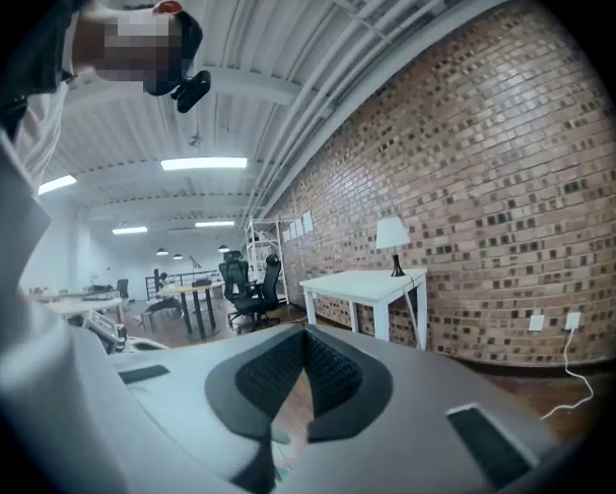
1. please estimate depth for the spot at <175, 185>
No need to be exact.
8 feet
2. The spot at <426, 268> — depth? No need to be exact.
3 feet
3. Say how far the spot at <384, 129> is from the spot at <288, 127>. No need to be exact.
5 feet
4. how about the spot at <384, 129>, is it farther than 2 feet from the camera
yep
5. Can you tell how far the spot at <259, 228> is from the camera? No need to be exact.
12 feet
6. For the spot at <246, 187> and the spot at <319, 150>, whose distance to the camera is larger?
the spot at <246, 187>
7. What is the distance between the camera and the spot at <288, 127>? No need to be exact.
6 feet
